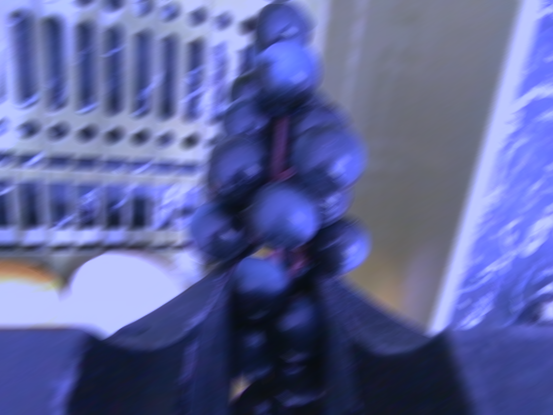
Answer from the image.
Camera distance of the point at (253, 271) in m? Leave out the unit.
0.105
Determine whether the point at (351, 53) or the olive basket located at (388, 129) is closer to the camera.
olive basket located at (388, 129)
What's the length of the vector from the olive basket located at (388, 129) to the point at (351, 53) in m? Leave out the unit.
0.063
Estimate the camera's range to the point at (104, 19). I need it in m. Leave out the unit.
0.217
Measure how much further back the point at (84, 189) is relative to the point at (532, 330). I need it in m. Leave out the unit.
0.210
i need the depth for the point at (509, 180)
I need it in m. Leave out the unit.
0.375
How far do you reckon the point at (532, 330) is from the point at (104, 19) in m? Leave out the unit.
0.252
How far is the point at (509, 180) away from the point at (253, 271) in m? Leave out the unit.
0.367
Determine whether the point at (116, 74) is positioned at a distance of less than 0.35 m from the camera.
yes
